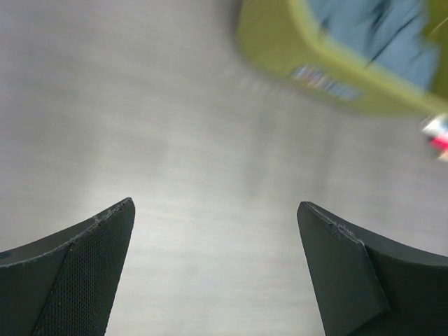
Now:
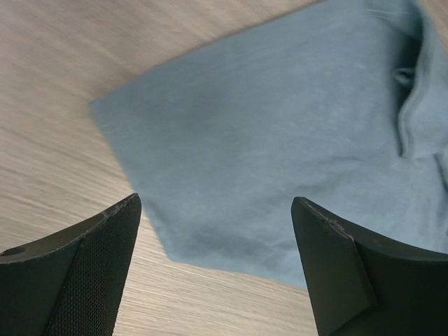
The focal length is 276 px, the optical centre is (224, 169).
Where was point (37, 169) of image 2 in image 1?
hidden
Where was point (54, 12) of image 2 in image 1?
[42, 184]
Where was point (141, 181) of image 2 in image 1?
hidden
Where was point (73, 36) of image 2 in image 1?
[53, 191]
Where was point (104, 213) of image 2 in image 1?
on the gripper
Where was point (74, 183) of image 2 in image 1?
hidden
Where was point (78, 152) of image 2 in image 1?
hidden
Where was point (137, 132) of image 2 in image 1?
hidden
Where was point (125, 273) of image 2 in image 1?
on the gripper
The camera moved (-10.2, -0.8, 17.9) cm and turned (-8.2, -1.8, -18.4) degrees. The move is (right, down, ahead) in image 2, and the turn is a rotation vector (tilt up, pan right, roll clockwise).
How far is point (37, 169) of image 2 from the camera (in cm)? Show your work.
Same point in image 1: hidden, so can't triangulate
Depth ≈ 18.3 cm
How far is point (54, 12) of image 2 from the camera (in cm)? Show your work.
Same point in image 1: (42, 184)
Lens distortion: small
Without the rotation = (42, 184) rotated by (8.2, 1.8, 18.4) degrees = (62, 88)
Parallax in y = 88 − 12 = 76 px
Pixels from centre = 88 − 169 = -81 px
Depth = (focal length × move down − pixels from centre × move ahead) ÷ parallax = (276 × (-0.8) − (-81) × 17.9) ÷ 76 = (-220.8 − (-1449.9)) ÷ 76 = 1229.1 ÷ 76 = 16.2 cm
